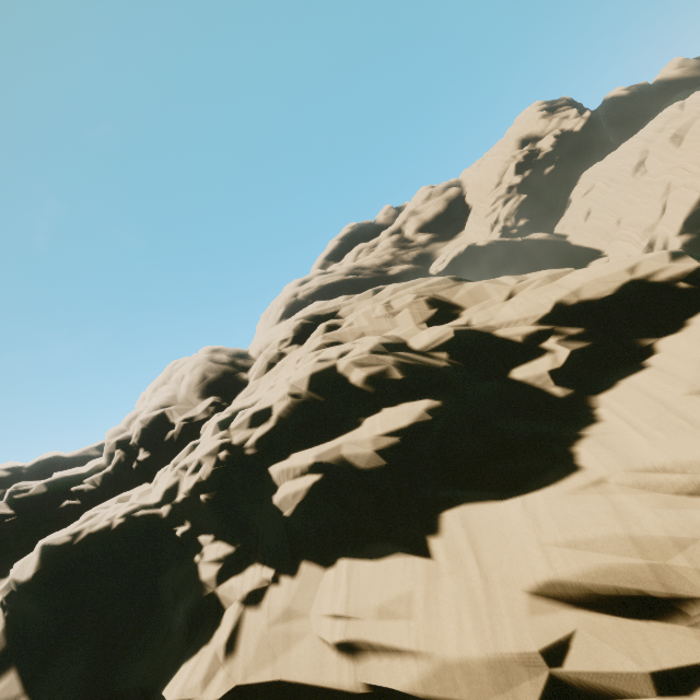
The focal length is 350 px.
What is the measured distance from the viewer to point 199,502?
1248cm

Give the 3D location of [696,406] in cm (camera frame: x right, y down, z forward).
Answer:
(715, 116, 723)

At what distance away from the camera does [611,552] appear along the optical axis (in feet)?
18.2

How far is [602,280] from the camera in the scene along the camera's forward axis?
1133 cm

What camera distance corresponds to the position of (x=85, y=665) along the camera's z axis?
417 inches

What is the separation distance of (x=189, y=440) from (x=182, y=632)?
31.8 ft

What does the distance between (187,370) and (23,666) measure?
49.5 feet

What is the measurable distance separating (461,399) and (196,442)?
427 inches

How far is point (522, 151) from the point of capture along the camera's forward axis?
6681cm

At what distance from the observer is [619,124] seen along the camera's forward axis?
68.5m

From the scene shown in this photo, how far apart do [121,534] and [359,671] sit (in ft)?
33.5

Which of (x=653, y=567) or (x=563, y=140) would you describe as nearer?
(x=653, y=567)

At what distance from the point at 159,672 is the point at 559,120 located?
89.6 metres

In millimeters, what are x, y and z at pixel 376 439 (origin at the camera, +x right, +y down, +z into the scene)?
(732, 2433, 9555)

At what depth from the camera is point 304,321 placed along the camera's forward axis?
66.7 ft

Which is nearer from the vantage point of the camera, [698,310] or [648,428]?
[648,428]

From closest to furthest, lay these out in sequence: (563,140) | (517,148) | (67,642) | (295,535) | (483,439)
1. (483,439)
2. (295,535)
3. (67,642)
4. (563,140)
5. (517,148)

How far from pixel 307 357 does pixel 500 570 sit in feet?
38.1

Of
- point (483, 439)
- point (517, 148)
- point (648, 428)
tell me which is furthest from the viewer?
point (517, 148)

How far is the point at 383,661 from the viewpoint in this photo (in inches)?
262

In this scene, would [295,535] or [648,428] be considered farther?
[295,535]

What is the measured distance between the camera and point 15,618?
12.0 metres

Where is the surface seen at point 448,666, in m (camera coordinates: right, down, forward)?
(1.65, 5.28, 5.83)
